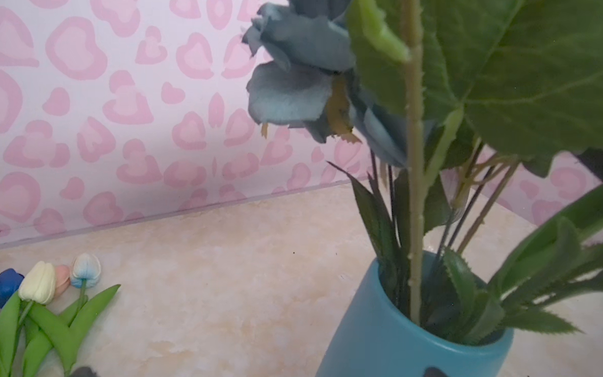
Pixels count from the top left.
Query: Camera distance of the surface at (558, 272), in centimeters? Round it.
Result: about 14 centimeters
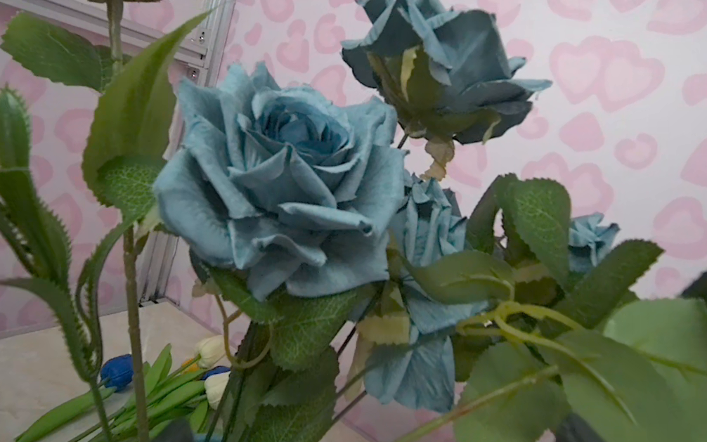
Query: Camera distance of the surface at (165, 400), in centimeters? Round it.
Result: about 55 centimeters
